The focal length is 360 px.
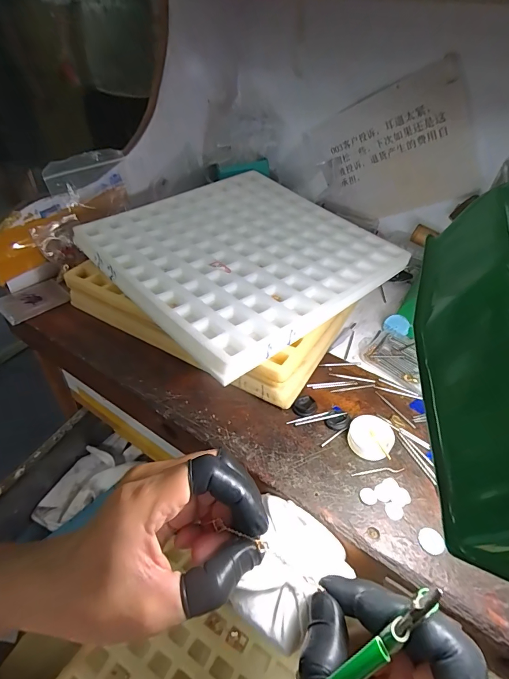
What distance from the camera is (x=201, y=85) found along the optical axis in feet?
1.941

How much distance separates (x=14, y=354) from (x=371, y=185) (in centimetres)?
166.4

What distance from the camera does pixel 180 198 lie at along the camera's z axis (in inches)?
17.33

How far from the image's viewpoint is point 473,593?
207 millimetres

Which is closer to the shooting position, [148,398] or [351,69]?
[148,398]

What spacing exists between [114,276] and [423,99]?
399 millimetres

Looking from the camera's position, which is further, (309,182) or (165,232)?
(309,182)

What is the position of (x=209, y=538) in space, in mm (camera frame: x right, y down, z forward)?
(-27, 122, 227)

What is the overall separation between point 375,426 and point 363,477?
0.041 metres

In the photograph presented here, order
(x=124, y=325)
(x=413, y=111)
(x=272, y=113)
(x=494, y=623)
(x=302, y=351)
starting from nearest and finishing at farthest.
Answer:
(x=494, y=623), (x=302, y=351), (x=124, y=325), (x=413, y=111), (x=272, y=113)

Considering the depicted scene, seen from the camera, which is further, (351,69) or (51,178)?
(351,69)

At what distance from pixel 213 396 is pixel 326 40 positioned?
0.446 metres

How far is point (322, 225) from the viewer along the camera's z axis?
1.370ft

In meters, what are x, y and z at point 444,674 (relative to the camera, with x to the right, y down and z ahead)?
(0.079, 0.138, 0.150)

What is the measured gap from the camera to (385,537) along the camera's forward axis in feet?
0.746

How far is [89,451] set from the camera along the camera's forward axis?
51.4 cm

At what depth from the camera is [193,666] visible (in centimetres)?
33.2

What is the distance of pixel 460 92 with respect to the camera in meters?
0.386

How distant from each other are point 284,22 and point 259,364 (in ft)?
1.476

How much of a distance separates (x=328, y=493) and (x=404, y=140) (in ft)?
1.409

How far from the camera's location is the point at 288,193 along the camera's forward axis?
1.548 feet

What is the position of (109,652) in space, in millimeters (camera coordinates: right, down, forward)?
(-129, 281, 335)

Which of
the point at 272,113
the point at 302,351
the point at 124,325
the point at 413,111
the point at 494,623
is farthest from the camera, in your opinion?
the point at 272,113
